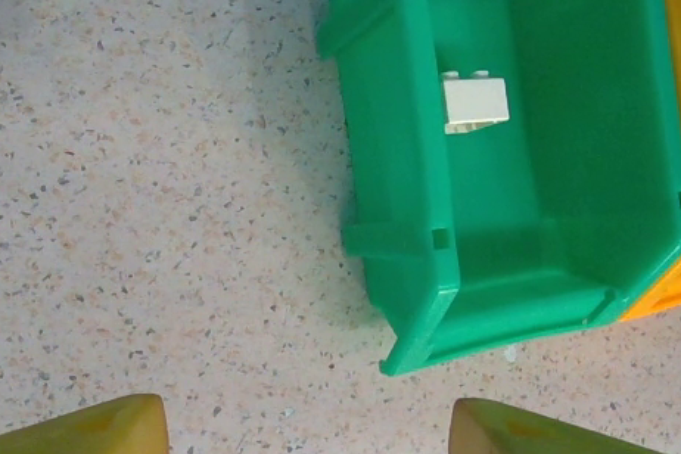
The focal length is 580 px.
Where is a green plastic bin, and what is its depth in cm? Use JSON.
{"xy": [526, 226], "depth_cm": 29.1}
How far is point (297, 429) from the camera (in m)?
0.252
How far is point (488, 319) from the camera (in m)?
0.236
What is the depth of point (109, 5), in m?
0.237
